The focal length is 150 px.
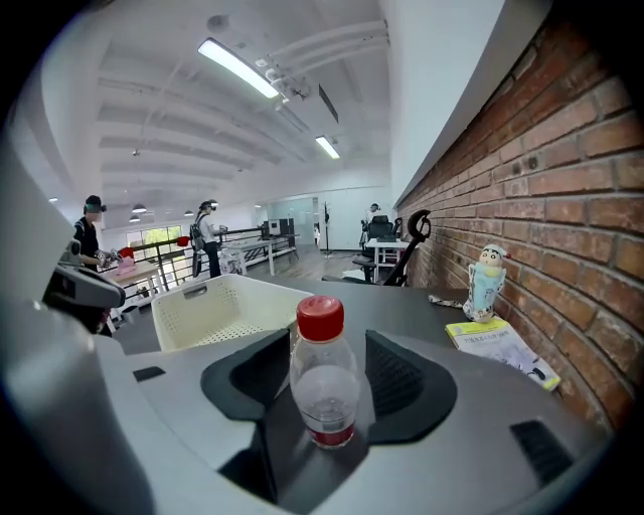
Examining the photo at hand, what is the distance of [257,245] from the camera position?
257.4 cm

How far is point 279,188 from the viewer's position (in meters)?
5.50

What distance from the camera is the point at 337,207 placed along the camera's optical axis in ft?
16.25

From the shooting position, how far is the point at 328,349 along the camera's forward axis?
0.09 meters

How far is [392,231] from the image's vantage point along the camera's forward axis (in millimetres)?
3010

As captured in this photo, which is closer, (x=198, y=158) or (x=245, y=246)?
(x=245, y=246)

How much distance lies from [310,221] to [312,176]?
5.387ft

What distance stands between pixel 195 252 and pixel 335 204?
4175 mm

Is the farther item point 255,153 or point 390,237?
point 255,153

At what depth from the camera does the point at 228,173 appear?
5143 millimetres

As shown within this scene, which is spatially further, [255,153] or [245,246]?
[255,153]

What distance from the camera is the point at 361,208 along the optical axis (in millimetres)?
4672

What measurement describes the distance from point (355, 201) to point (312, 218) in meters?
1.71

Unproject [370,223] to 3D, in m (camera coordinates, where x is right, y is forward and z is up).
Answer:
(0.987, 3.098, 0.687)

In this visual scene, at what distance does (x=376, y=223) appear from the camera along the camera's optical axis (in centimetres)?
306.8

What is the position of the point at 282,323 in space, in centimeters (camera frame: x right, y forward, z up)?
(-10.3, 34.8, -16.5)

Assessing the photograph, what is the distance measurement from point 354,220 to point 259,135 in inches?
145.37

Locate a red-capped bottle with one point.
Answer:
[324, 387]
